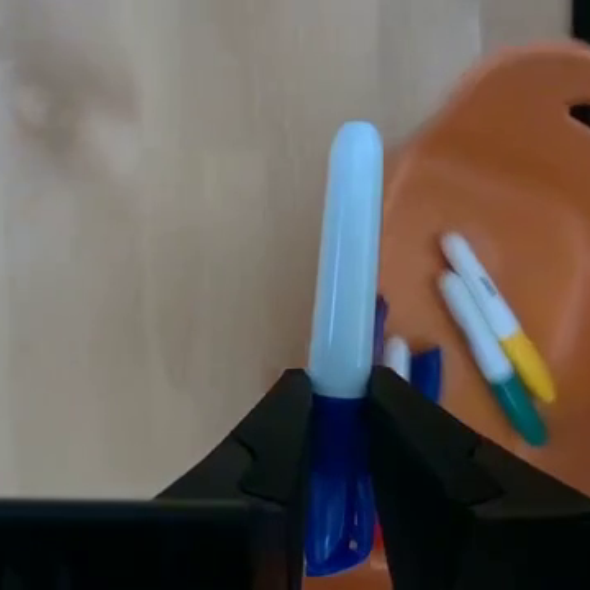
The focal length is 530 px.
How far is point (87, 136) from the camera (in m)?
0.186
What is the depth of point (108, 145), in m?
0.188
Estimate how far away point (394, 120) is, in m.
0.216
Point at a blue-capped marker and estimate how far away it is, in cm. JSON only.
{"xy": [340, 518], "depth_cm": 9.2}
